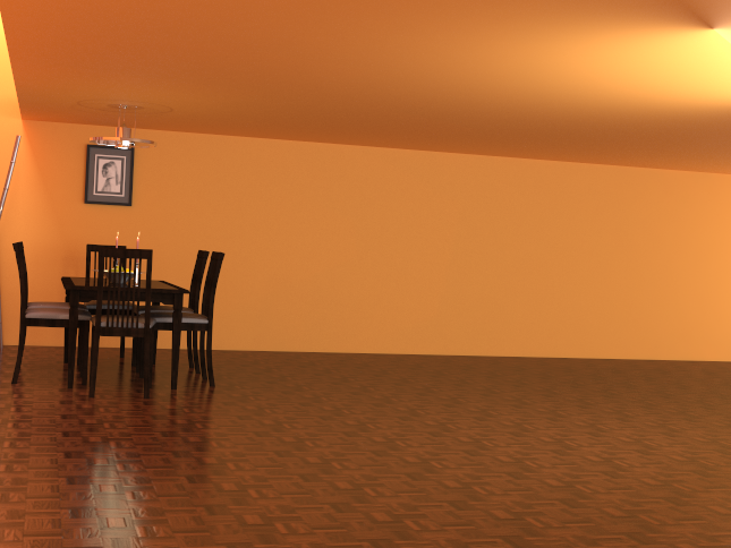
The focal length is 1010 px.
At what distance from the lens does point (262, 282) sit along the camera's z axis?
8.07 meters

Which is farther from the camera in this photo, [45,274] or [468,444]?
[45,274]

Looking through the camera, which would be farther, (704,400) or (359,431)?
(704,400)

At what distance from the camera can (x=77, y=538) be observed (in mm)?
2799

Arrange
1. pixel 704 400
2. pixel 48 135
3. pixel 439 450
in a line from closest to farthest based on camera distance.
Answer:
pixel 439 450
pixel 704 400
pixel 48 135

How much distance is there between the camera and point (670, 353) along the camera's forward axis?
365 inches

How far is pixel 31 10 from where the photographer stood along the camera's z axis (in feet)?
12.5

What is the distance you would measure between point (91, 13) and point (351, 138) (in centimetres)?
409

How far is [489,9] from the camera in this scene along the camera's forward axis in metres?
3.53

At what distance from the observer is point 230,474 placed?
3.69 meters

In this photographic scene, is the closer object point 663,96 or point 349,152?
point 663,96

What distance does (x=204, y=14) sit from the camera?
148 inches

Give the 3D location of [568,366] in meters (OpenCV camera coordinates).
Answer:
(1.63, 0.74, 8.24)

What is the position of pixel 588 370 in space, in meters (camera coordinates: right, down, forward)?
(1.74, 0.76, 7.98)

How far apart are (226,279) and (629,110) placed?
11.7ft

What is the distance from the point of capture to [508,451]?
14.7 ft

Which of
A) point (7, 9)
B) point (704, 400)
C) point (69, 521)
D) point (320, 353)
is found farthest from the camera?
point (320, 353)

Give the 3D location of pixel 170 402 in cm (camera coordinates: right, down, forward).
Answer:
(-103, 68, 525)

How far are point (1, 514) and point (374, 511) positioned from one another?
3.84ft

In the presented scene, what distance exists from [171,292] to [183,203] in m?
2.34

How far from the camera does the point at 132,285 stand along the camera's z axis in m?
5.84

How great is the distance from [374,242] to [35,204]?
8.96ft

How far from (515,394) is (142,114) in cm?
313
